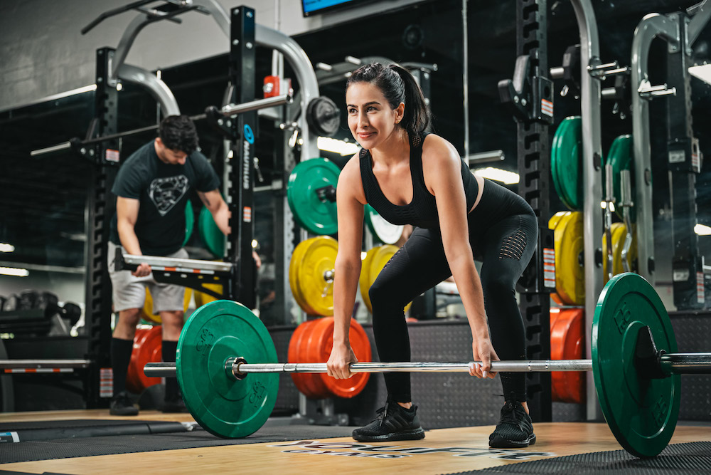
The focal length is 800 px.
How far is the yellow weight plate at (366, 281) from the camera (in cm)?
426.2
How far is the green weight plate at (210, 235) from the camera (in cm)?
489.8
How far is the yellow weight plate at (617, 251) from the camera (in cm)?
374.6
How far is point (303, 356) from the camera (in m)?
3.852
